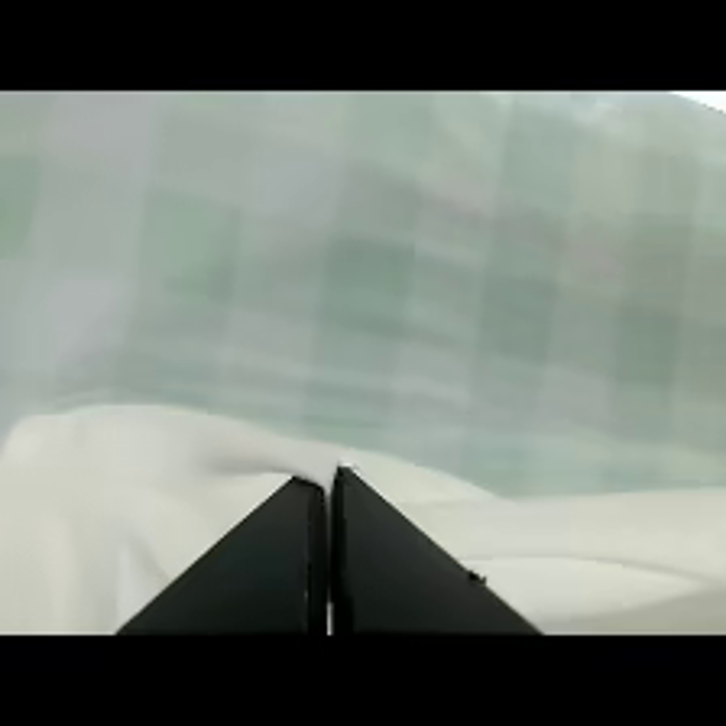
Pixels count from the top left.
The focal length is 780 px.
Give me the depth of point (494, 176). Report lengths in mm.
Approximately 357 mm.

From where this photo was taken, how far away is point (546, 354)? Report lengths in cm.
I'd say 36.8 cm.

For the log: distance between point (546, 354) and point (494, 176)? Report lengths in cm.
~8.7 cm

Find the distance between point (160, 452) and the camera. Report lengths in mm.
305 mm or so.

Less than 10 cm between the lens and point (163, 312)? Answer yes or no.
no

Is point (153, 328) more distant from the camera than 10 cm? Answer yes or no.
yes

